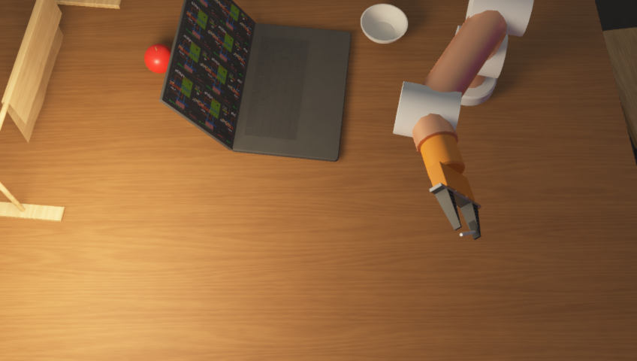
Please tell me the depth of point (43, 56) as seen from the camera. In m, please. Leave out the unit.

1.37

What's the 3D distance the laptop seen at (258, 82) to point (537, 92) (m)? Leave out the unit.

0.63

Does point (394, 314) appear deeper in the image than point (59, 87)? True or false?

false

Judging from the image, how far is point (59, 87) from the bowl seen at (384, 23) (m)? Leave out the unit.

0.75

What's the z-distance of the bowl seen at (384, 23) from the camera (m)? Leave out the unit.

1.59

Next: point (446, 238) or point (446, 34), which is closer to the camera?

point (446, 238)

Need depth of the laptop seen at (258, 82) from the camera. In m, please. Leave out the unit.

1.50

